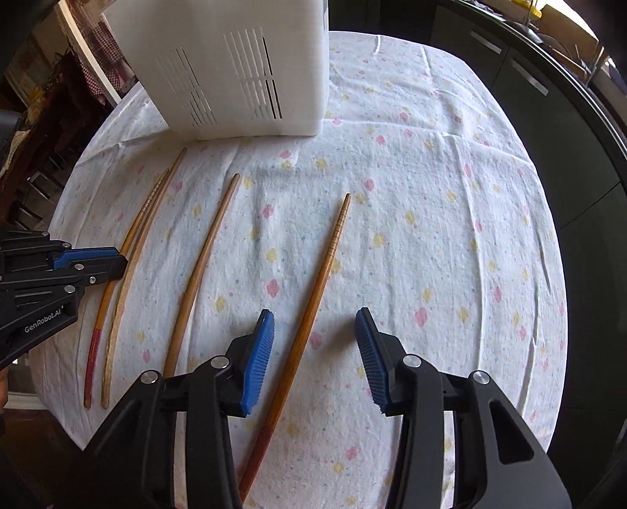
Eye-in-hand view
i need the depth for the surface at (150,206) roughly 159mm
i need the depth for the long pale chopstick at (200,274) roughly 137mm
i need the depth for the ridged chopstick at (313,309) roughly 126mm
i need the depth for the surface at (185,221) roughly 151mm
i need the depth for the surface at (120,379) roughly 118mm
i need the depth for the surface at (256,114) roughly 148mm
